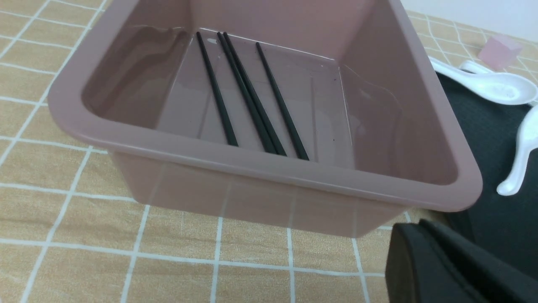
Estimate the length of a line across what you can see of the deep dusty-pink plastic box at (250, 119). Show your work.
True size ≈ 23.5 cm
Endpoints: (54, 119), (456, 119)
Size in the image = 456 − 54 = 402 px
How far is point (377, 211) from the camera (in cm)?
23.1
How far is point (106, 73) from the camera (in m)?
0.215
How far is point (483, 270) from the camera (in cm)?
8.9
